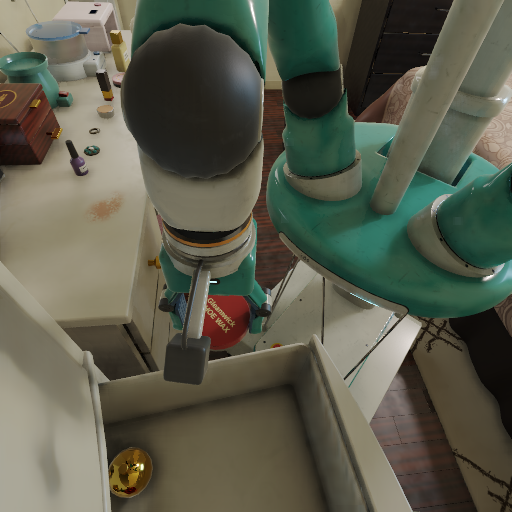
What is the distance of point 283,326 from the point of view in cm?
107.5

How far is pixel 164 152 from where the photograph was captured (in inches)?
6.10

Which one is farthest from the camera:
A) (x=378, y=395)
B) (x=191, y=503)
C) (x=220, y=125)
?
(x=378, y=395)

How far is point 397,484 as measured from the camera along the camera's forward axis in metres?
0.311

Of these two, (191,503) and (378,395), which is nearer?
(191,503)

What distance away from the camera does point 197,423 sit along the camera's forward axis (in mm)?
482

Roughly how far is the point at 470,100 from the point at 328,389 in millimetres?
562

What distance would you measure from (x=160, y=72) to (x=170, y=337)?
2.731 ft

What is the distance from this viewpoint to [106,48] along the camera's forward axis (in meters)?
1.052

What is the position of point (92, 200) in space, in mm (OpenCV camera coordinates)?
(-314, -107, 628)

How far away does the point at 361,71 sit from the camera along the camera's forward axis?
2.269 meters

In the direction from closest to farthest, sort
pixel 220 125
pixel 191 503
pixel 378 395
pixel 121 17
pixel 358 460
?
pixel 220 125, pixel 358 460, pixel 191 503, pixel 378 395, pixel 121 17

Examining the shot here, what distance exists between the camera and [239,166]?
0.187m

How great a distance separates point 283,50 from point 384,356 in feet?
3.189

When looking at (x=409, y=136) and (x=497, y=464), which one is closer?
(x=409, y=136)

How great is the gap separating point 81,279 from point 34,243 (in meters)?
0.124

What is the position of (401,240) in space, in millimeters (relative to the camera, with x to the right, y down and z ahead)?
(256, -27, 575)

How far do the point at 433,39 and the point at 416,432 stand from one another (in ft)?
7.333

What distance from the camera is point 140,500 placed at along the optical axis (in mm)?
423

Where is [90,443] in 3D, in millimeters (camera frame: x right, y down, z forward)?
(-144, 163, 285)

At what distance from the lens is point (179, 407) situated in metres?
0.490

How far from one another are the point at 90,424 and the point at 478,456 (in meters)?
1.248

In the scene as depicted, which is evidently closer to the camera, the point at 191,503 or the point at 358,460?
the point at 358,460
